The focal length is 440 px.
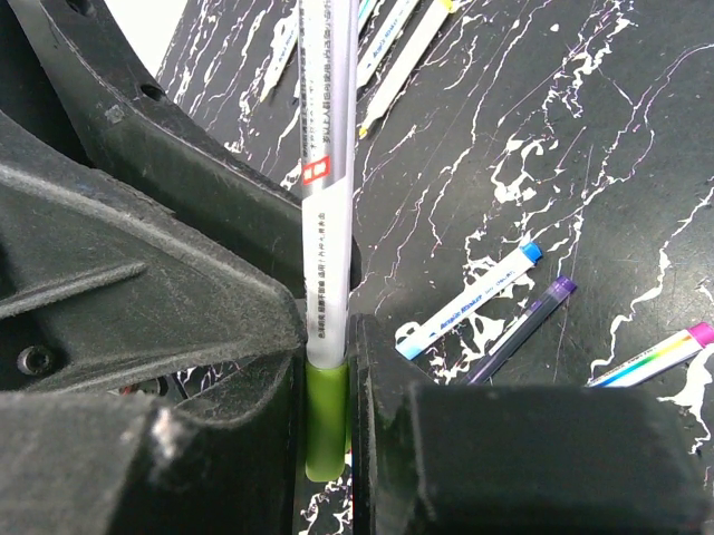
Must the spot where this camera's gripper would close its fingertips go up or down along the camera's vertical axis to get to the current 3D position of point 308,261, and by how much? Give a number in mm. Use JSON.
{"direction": "up", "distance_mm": 19}

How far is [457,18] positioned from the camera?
1.008 ft

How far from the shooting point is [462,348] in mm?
263

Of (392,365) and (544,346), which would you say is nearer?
(392,365)

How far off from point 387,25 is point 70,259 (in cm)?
31.6

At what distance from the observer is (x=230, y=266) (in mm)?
85

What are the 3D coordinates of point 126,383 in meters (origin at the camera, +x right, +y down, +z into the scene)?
(-0.052, 0.025, 0.099)

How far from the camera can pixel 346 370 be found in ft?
0.350

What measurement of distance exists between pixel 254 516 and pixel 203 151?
87mm

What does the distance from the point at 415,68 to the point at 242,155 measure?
0.205 meters

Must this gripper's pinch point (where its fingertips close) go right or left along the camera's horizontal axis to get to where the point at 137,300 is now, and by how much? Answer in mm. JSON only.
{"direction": "left", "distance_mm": 40}

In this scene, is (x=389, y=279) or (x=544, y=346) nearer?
(x=544, y=346)

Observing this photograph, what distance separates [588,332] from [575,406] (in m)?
0.215

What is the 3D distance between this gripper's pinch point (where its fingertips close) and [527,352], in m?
0.138

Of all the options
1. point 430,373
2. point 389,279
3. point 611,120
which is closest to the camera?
point 611,120

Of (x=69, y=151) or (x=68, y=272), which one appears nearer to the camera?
(x=68, y=272)

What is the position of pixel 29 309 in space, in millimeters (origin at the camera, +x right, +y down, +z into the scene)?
(-74, 9, 98)

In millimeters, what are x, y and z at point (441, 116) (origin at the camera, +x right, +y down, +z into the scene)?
(58, -107, 302)

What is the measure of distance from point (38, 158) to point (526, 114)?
0.827 feet

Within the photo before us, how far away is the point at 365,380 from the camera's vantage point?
89 mm

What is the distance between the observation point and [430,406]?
34 mm

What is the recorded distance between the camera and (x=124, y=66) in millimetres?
124

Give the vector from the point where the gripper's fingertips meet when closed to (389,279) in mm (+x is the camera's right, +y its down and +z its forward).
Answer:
(30, -12, 157)

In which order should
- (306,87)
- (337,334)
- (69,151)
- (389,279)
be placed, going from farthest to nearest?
1. (389,279)
2. (69,151)
3. (337,334)
4. (306,87)

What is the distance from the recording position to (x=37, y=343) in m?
0.108

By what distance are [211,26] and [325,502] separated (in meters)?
0.549

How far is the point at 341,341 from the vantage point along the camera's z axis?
10.4 centimetres
